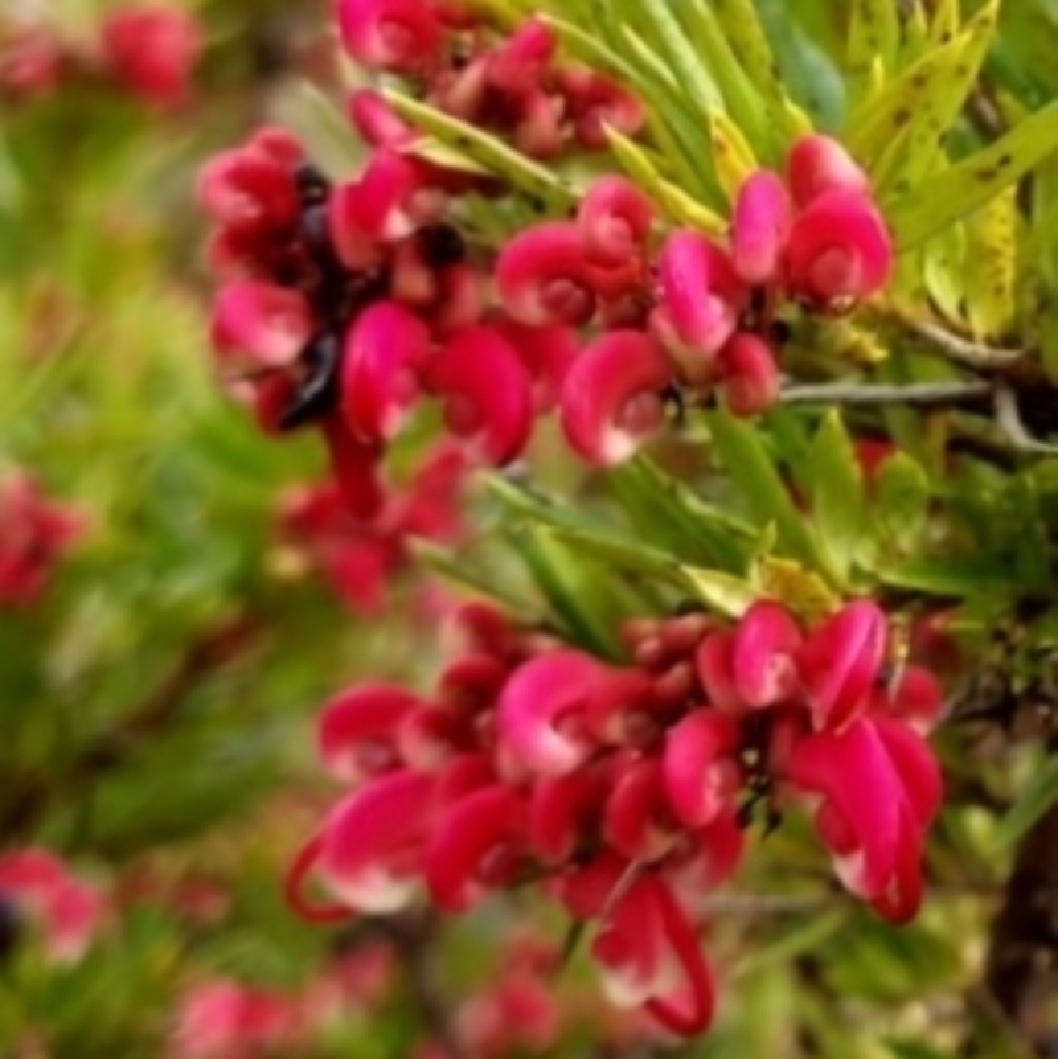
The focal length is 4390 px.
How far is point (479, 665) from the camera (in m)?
0.40
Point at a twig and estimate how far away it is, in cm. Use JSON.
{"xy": [885, 393], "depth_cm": 36.6}
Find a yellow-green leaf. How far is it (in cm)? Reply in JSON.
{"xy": [992, 267], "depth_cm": 36.0}
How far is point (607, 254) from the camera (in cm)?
34.6
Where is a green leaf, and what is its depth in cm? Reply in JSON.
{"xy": [487, 152], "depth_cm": 36.0}
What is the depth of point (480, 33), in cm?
38.0
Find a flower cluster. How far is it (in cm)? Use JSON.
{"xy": [627, 779], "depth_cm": 36.5}
